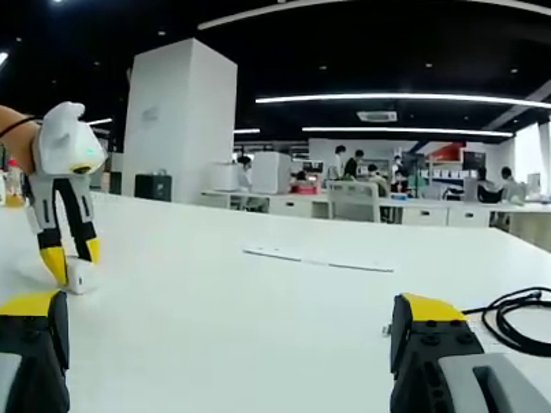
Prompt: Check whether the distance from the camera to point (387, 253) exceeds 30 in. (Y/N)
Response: N

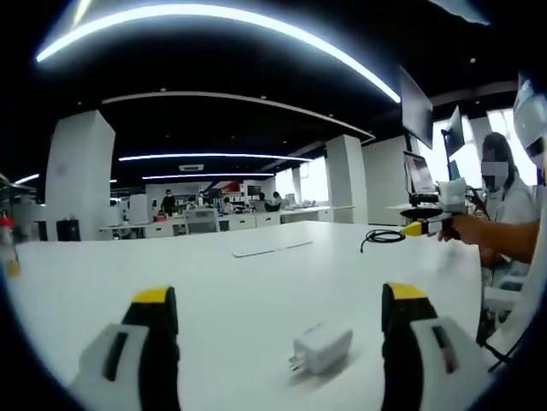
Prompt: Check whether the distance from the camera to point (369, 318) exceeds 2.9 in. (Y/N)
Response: Y

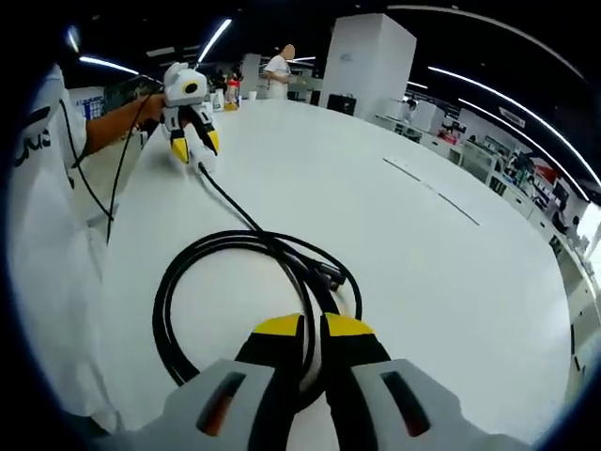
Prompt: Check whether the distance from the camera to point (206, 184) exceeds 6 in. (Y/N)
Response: Y

